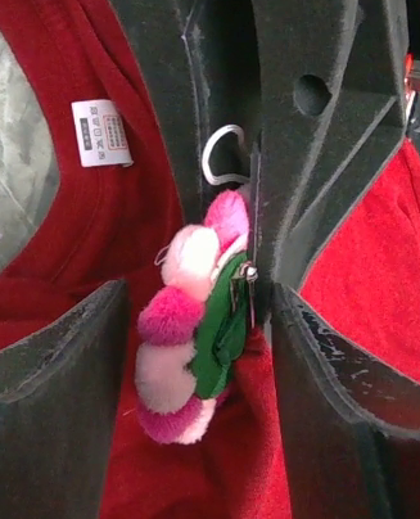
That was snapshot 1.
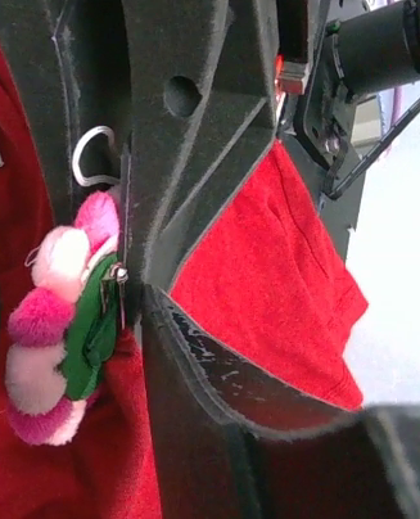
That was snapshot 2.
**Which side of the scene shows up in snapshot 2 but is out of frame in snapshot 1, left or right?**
right

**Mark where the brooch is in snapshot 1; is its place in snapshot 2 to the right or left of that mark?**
left

